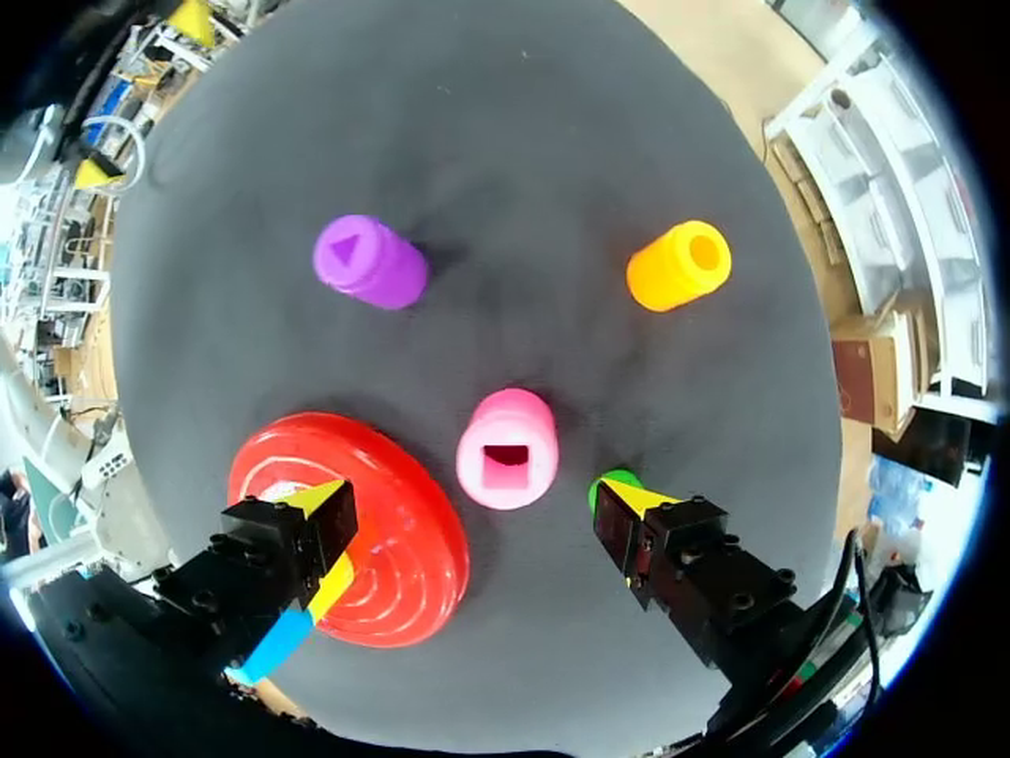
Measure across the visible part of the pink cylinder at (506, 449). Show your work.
Real size ≈ 3.5 cm
Edge pixels: (458, 449), (557, 449)
Size in the image = 557 − 458 = 99 px
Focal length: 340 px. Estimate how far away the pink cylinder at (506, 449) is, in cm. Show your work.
Distance = focal length × real size ÷ size in the image = 340 × 3.5 ÷ 99 = 12.0 cm
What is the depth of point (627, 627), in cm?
16.0
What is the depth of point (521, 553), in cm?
16.6
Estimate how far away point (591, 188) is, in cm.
14.6
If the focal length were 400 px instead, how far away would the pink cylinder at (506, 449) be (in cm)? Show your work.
Distance = focal length × real size ÷ size in the image = 400 × 3.5 ÷ 99 = 14.1 cm
